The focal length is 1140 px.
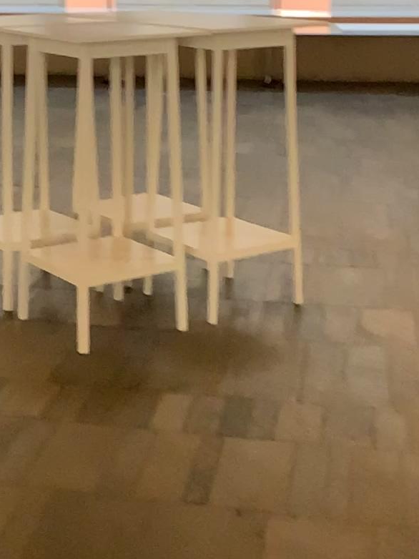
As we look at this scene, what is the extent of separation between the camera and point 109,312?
4719 millimetres

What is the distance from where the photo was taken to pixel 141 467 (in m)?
3.39

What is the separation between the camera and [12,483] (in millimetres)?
3252

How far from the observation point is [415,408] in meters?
3.87

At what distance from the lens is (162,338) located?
4434 millimetres

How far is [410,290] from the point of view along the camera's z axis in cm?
498

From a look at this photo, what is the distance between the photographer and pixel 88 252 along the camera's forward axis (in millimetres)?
4403

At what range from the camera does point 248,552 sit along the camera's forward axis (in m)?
2.96
